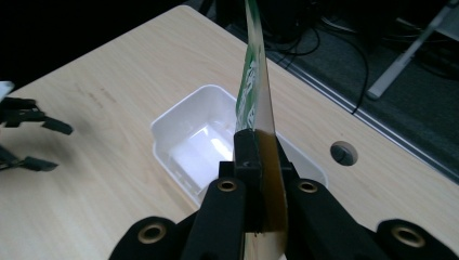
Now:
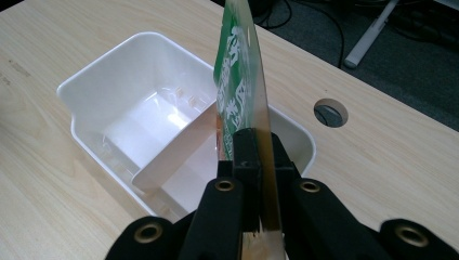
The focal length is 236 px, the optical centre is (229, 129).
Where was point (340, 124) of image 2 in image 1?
[351, 163]
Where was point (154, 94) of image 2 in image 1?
[206, 126]
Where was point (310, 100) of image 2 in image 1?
[327, 141]
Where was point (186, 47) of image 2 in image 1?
[232, 88]
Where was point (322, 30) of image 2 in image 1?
[347, 61]
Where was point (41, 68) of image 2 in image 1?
[123, 97]
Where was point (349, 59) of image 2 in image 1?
[371, 90]
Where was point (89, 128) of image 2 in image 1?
[162, 149]
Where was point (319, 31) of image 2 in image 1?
[345, 62]
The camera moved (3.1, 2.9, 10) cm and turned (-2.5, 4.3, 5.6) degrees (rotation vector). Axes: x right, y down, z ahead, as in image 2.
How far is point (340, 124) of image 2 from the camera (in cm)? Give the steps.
Match in image 1: (351, 163)
Lens distortion: small
Without the rotation = (351, 163) rotated by (2.5, -4.3, -5.6) degrees = (331, 141)
Shift in y = 141 − 124 = 17 px
Pixels from centre = 141 − 129 = 12 px
Depth = (focal length × move down − pixels from centre × move ahead) / shift = (236 × 2.9 − 12 × 10) / 17 = (684.4 − 120) / 17 = 564.4 / 17 = 33.2 cm
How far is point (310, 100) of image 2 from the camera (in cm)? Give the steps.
Match in image 1: (327, 141)
Lens distortion: small
Without the rotation = (327, 141) rotated by (2.5, -4.3, -5.6) degrees = (307, 122)
Shift in y = 122 − 100 = 22 px
Pixels from centre = 122 − 129 = -7 px
Depth = (focal length × move down − pixels from centre × move ahead) / shift = (236 × 2.9 − (-7) × 10) / 22 = (684.4 − (-70)) / 22 = 754.4 / 22 = 34.3 cm
